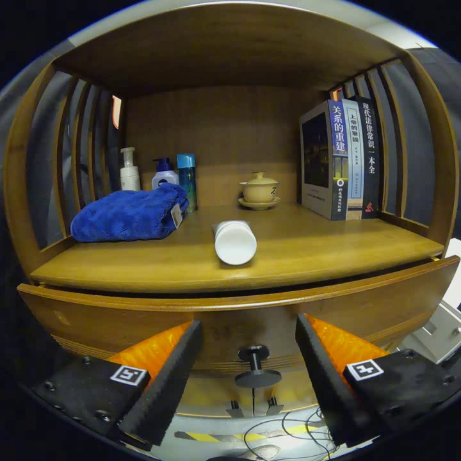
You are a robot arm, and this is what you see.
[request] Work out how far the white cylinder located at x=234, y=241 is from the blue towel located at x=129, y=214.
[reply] roughly 172 millimetres
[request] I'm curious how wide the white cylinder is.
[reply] The white cylinder: about 38 millimetres.
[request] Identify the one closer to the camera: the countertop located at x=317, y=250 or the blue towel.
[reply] It's the countertop.
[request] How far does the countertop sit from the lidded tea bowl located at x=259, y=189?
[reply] ~233 millimetres
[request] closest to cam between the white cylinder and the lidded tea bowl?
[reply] Looks like the white cylinder.
